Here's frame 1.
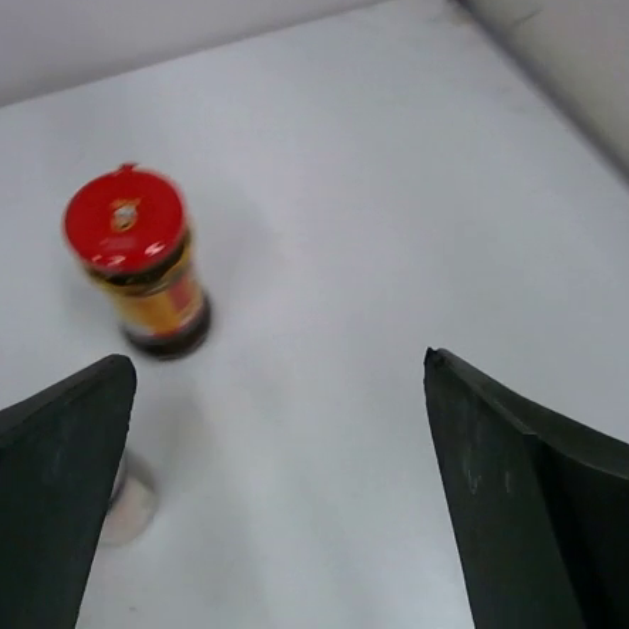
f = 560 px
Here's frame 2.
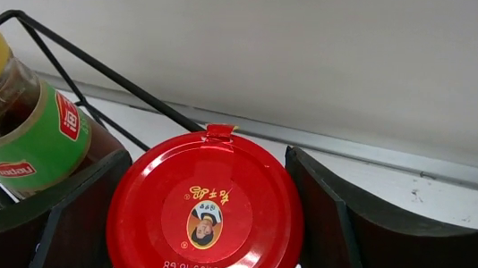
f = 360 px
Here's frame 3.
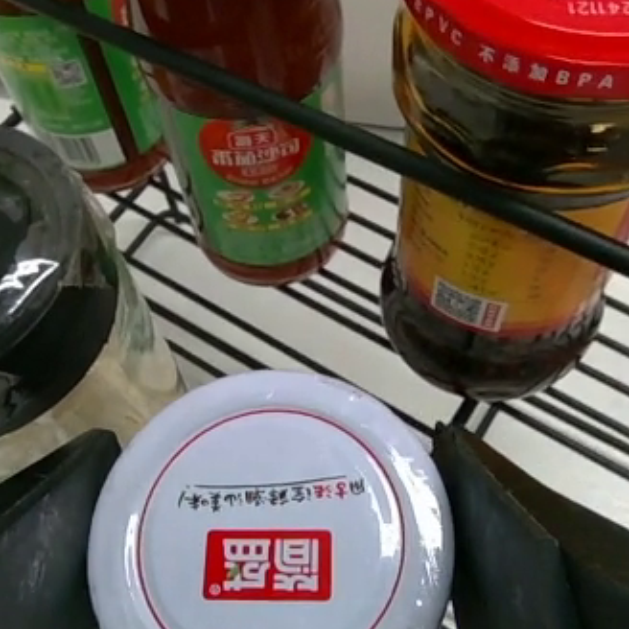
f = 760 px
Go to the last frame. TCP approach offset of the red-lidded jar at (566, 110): 3 centimetres
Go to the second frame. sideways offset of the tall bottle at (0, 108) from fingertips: left by 6 centimetres
